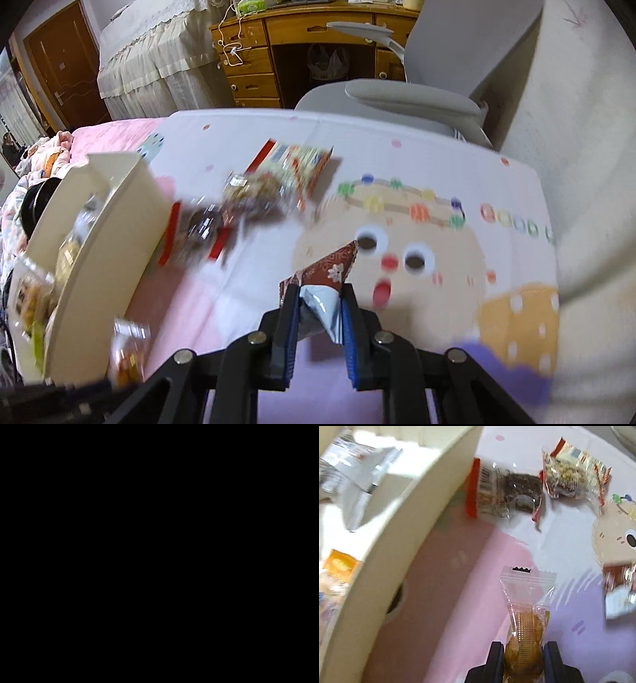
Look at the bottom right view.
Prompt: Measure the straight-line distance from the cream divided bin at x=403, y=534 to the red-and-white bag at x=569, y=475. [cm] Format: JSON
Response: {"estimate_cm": 17.7}

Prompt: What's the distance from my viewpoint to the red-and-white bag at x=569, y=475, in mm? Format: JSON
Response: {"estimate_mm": 222}

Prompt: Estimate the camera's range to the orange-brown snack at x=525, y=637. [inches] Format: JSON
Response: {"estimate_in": 3.9}

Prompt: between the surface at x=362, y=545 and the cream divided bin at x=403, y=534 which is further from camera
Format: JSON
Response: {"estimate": "surface at x=362, y=545"}

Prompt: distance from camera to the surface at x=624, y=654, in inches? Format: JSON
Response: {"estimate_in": 7.2}

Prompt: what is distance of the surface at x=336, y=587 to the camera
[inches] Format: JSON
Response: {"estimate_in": 6.6}

